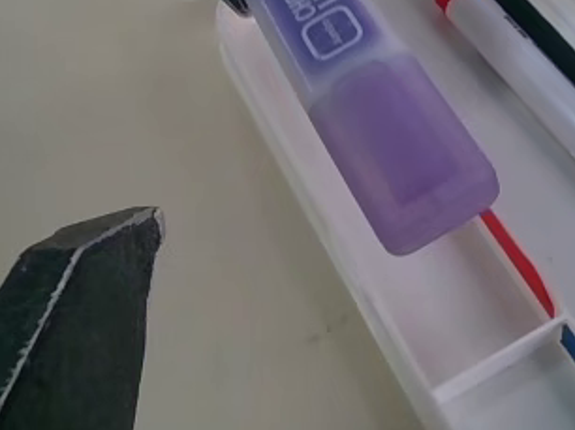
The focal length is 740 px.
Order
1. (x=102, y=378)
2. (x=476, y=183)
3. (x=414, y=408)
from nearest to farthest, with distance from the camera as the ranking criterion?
(x=102, y=378)
(x=476, y=183)
(x=414, y=408)

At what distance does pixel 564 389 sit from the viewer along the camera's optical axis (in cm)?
17.6

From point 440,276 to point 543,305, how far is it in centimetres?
2.7

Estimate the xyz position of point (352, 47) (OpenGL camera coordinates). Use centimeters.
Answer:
(1.4, 3.6, -15.7)

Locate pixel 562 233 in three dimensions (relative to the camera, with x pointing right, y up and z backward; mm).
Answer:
(73, -5, -191)

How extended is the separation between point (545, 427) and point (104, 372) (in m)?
0.125

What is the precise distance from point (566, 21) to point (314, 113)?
98 mm

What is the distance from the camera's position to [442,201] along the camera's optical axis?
0.477ft

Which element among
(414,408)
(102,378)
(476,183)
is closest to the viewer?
(102,378)

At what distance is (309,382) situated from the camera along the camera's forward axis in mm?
189

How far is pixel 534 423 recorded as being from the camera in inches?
6.86

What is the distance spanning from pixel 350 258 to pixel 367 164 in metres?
0.052

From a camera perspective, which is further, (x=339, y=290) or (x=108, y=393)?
(x=339, y=290)

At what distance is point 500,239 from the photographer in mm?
192

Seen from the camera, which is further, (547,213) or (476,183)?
(547,213)

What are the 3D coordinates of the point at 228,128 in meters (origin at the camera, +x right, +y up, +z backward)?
(-0.017, 0.026, -0.224)

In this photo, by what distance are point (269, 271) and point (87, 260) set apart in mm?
123

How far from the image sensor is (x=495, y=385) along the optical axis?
17.9cm

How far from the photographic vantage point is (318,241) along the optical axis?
0.205m

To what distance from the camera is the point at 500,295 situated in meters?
0.189

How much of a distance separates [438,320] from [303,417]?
41 millimetres

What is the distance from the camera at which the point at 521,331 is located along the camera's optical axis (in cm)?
18.4
